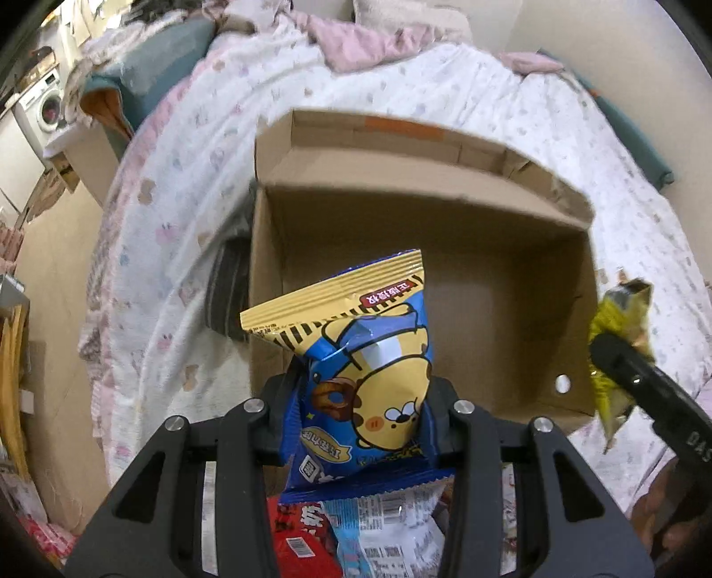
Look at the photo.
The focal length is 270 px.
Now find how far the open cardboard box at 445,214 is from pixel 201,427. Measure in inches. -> 7.3 inches
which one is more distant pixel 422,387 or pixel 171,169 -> pixel 171,169
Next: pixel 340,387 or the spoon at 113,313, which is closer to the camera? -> I can't find the spoon in this picture.
